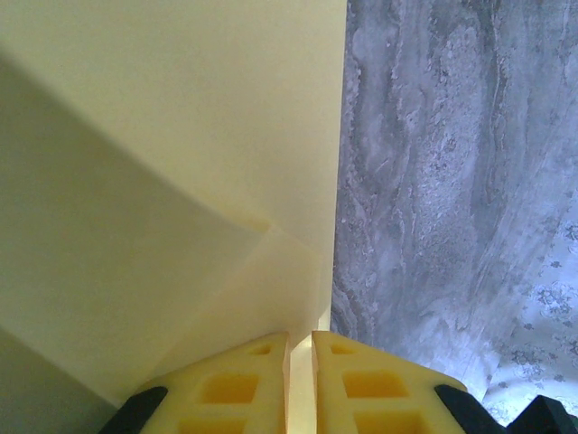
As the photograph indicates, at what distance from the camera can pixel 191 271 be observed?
62 mm

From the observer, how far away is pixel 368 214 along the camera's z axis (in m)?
0.10

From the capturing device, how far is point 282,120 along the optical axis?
66 mm

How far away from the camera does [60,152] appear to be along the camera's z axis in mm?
42

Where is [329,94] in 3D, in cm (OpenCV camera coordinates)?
(0.7, -2.6, 7.4)

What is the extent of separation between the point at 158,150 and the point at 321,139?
37 mm

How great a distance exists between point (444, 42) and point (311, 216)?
0.223 ft

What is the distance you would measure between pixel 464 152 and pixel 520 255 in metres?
0.26

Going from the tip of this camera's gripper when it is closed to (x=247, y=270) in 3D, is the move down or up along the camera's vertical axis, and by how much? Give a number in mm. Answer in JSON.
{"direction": "up", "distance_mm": 24}

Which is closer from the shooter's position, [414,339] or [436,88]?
[436,88]

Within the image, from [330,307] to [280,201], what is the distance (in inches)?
1.87

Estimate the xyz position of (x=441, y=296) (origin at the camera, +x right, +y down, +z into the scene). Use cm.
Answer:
(7.9, 4.2, 18.9)

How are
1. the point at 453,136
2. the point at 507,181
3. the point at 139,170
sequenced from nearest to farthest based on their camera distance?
the point at 139,170
the point at 453,136
the point at 507,181

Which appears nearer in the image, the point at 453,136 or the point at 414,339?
the point at 453,136

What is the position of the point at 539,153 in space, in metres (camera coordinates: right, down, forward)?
(0.176, -0.046, 0.251)

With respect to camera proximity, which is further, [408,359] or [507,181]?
[507,181]

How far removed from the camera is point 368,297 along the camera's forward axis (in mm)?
123

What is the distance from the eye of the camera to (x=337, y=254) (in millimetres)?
99

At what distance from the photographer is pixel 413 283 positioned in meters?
0.15

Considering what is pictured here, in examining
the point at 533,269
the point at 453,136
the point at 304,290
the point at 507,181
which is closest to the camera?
the point at 304,290

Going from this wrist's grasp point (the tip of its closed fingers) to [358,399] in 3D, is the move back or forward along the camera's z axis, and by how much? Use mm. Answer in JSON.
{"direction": "back", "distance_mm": 34}

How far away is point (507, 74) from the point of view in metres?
0.15

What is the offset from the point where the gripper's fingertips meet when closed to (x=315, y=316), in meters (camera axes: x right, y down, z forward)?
(0.005, -0.008, 0.006)

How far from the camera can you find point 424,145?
0.12 meters

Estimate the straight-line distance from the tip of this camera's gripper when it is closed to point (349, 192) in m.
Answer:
0.04

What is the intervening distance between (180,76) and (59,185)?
0.071 feet
